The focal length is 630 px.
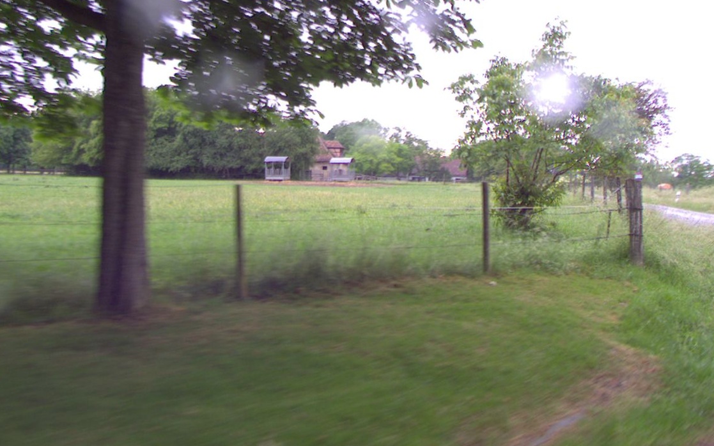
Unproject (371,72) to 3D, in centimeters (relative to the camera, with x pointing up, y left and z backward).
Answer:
(217, -20, -947)

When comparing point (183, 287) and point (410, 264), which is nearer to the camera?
point (183, 287)

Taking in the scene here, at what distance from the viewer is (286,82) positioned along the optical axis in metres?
7.74

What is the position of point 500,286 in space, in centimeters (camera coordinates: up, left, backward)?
(-76, -178, -819)

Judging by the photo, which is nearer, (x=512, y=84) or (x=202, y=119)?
(x=202, y=119)

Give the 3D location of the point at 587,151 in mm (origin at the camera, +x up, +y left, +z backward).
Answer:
(1525, -4982, -14230)

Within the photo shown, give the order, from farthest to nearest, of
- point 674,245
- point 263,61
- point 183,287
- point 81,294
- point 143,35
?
point 674,245 → point 263,61 → point 183,287 → point 81,294 → point 143,35

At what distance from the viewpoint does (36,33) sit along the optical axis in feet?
27.4

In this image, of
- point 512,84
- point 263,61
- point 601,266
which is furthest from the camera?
point 512,84

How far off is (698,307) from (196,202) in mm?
17378

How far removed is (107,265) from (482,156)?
8.65 meters

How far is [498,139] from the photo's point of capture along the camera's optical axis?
15184 mm

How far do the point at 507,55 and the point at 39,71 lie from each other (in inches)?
405

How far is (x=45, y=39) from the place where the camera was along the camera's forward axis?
31.0 feet

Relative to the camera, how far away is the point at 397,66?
922cm

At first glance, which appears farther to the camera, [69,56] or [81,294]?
[69,56]

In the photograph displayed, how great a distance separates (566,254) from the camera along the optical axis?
9.94m

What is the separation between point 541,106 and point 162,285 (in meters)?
9.60

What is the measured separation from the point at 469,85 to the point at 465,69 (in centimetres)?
50

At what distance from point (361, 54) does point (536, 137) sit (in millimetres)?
6449

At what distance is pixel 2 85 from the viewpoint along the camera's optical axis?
8.34 m

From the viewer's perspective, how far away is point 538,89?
13618 millimetres

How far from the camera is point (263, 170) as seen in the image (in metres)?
79.0
